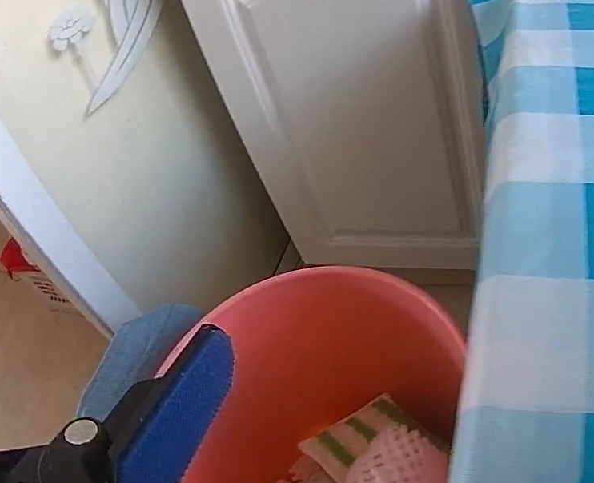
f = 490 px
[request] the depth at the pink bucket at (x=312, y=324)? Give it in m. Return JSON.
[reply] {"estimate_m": 0.358}
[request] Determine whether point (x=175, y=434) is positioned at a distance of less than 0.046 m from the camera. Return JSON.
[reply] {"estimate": false}
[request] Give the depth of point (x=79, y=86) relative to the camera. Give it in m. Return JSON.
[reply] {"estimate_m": 0.560}
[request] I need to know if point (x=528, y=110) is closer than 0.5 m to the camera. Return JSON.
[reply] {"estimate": true}
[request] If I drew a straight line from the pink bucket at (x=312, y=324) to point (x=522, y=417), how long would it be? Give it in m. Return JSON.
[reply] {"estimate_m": 0.224}
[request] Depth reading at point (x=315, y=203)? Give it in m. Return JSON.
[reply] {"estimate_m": 0.782}
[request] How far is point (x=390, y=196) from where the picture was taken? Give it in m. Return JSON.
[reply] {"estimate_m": 0.710}
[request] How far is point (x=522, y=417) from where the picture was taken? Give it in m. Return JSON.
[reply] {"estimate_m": 0.142}
